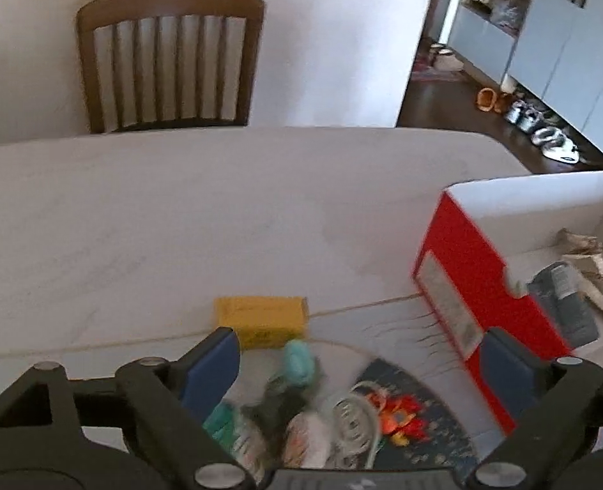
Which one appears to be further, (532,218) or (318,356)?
(532,218)

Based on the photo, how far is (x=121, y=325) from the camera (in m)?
0.383

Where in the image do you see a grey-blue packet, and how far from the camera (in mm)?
(568, 306), 370 mm

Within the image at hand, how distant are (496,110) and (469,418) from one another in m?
2.576

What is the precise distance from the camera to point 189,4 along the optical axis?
100.8 centimetres

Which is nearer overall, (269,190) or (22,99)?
(269,190)

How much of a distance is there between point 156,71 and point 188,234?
81.8cm

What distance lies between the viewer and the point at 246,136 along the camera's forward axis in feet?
1.970

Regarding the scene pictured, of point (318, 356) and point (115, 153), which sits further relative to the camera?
point (115, 153)

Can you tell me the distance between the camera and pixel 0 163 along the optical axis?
0.503 m

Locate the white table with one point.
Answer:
(111, 216)

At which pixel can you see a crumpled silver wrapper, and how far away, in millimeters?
[590,257], 445 millimeters

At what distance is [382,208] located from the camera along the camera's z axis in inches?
21.11

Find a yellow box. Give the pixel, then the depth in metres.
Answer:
(261, 313), 0.373 metres

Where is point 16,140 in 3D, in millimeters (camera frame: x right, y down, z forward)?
(-820, -278, 1163)

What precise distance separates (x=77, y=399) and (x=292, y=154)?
51.7 cm

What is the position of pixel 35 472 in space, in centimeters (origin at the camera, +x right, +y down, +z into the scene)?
(-4.2, 3.5, 6.0)

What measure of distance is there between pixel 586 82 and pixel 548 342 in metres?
2.274

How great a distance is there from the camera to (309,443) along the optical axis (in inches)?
10.53

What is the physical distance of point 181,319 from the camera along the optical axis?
0.397 m

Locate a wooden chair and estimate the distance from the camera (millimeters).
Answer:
(168, 56), 1106 millimeters

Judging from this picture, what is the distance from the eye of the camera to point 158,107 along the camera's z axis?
1184 millimetres
